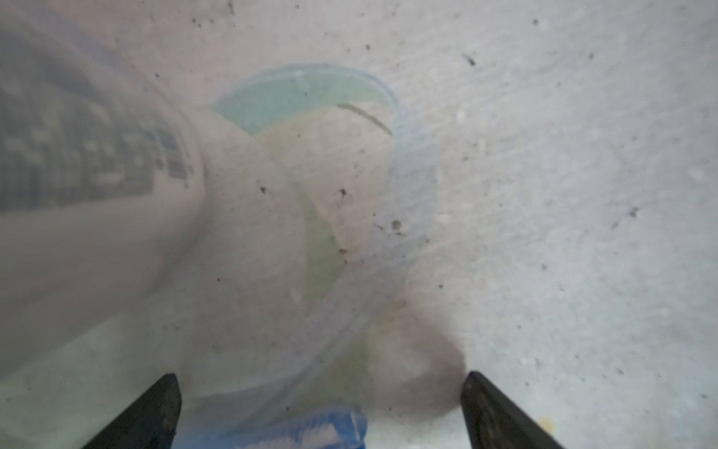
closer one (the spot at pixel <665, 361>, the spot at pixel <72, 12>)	The spot at pixel <72, 12>
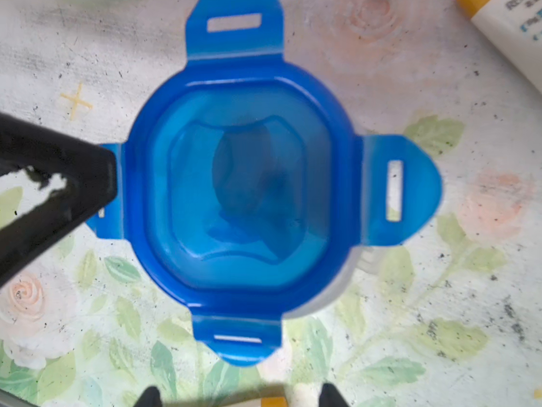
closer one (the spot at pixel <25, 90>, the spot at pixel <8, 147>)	The spot at pixel <8, 147>
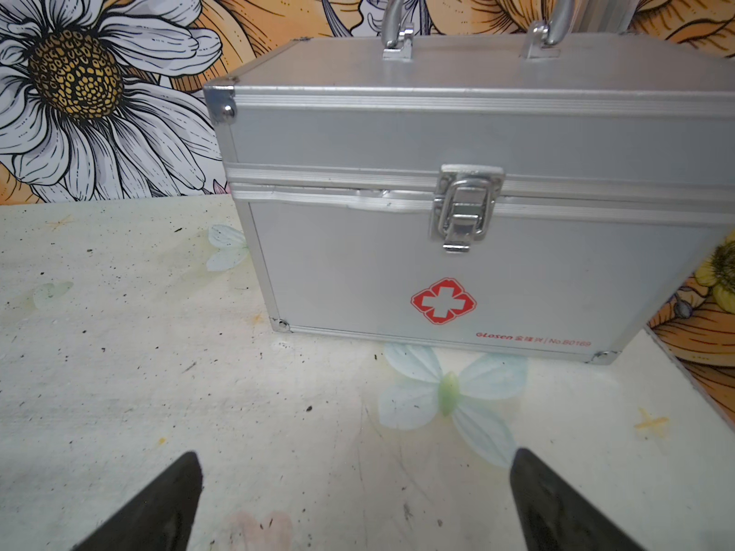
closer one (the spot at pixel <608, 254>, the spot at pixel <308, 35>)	The spot at pixel <608, 254>
